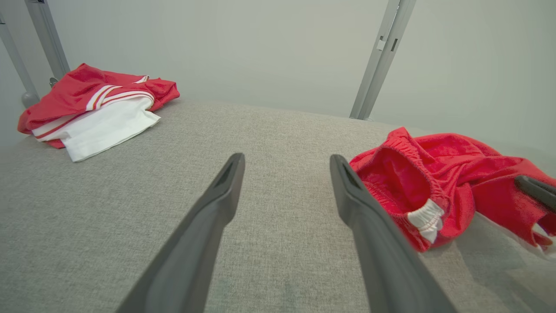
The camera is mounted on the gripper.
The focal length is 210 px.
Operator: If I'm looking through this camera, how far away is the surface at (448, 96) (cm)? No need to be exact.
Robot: Estimated at 69cm.
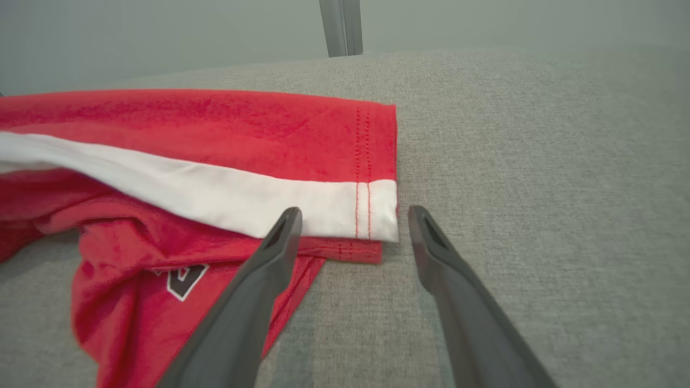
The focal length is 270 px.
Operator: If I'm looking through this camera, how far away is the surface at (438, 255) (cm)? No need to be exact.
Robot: Estimated at 8cm.
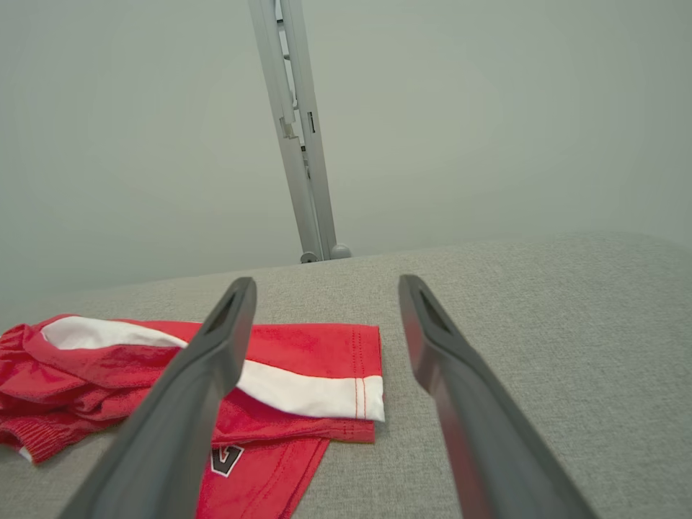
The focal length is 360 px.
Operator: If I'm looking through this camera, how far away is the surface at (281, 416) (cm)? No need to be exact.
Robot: Estimated at 21cm.
